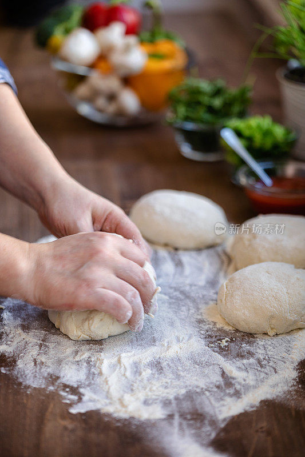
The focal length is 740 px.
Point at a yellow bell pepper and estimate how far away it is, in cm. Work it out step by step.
Position in the image: (159, 73)
Edge pixels: (145, 107), (173, 41)
Span in the image = √((173 - 145)² + (107 - 41)²) = 72 px
Actual span ≈ 10.9 cm
Distance from the camera = focal length × actual span / span in the image = 740 × 10.9 / 72 = 112.0 cm
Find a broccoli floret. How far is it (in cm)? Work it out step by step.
Position in the image: (59, 23)
Edge pixels: (35, 39), (83, 7)
Span in the image = √((83 - 35)² + (39 - 7)²) = 58 px
Actual span ≈ 9.1 cm
Distance from the camera = focal length × actual span / span in the image = 740 × 9.1 / 58 = 116.1 cm
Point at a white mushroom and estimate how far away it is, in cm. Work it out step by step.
Position in the image: (80, 47)
Edge pixels: (59, 55), (97, 41)
Span in the image = √((97 - 59)² + (55 - 41)²) = 40 px
Actual span ≈ 6.0 cm
Distance from the camera = focal length × actual span / span in the image = 740 × 6.0 / 40 = 111.0 cm
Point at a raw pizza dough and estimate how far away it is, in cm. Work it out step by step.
Position in the image: (91, 320)
Edge pixels: (62, 331), (159, 289)
Span in the image = √((159 - 62)² + (331 - 289)²) = 106 px
Actual span ≈ 10.8 cm
Distance from the camera = focal length × actual span / span in the image = 740 × 10.8 / 106 = 75.4 cm
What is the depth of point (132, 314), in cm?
73.6
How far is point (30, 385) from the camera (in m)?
0.719
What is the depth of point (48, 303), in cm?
72.4
